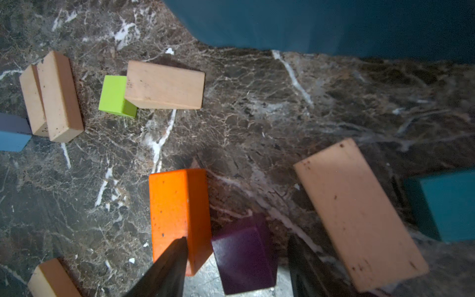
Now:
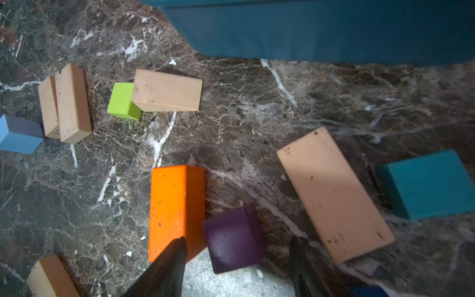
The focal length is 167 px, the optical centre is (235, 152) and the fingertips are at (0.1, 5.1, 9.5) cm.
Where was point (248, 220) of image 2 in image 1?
[258, 233]
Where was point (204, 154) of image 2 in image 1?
[209, 158]
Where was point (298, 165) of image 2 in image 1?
[319, 181]
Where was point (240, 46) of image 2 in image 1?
[249, 36]
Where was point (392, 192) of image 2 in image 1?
[421, 210]
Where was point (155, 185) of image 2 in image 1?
[154, 192]
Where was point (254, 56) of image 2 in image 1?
[265, 47]
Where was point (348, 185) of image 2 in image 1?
[377, 208]
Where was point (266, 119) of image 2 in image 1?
[278, 120]
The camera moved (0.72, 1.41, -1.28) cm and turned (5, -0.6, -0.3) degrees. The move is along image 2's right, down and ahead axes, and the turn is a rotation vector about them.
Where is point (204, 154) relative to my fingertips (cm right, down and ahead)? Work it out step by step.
Same point in image 1: (209, 158)
Lens distortion: small
With the camera's turn undone = (209, 158) rotated by (-5, 0.6, 0.3) degrees = (211, 173)
Shift in y = 173 - 154 = 19 px
Pixels from centre = 173 - 152 = 21 px
Depth = (focal length * move down - pixels from centre * move ahead) / shift = (167 * 1.41 - 21 * (-1.28)) / 19 = (235.47 - (-26.88)) / 19 = 262.35 / 19 = 13.8 cm
Right of the camera = (x - centre x) * depth / focal length = (204 - 235) * 13.8 / 167 = -2.6 cm
Down from the camera = (y - centre y) * depth / focal length = (154 - 152) * 13.8 / 167 = 0.2 cm
From the fingertips = (right, down, depth) - fingertips = (-2.6, 0.2, 13.8) - (0.1, 5.1, 9.5) = (-2.7, -4.9, 4.3) cm
If I closed now, would that point be between the fingertips? no
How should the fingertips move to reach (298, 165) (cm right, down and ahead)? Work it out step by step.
Same point in image 1: (319, 181)
Lens distortion: small
With the camera's turn undone = (319, 181) rotated by (-5, 0.6, 0.3) degrees = (323, 197)
Shift in y = 197 - 165 = 32 px
Pixels from centre = 197 - 152 = 45 px
Depth = (focal length * move down - pixels from centre * move ahead) / shift = (167 * 1.41 - 45 * (-1.28)) / 32 = (235.47 - (-57.6)) / 32 = 293.07 / 32 = 9.2 cm
Right of the camera = (x - centre x) * depth / focal length = (298 - 235) * 9.2 / 167 = 3.5 cm
Down from the camera = (y - centre y) * depth / focal length = (165 - 152) * 9.2 / 167 = 0.7 cm
From the fingertips = (right, down, depth) - fingertips = (3.5, 0.7, 9.2) - (0.1, 5.1, 9.5) = (3.4, -4.4, -0.3) cm
If I closed now, would that point be between the fingertips? no
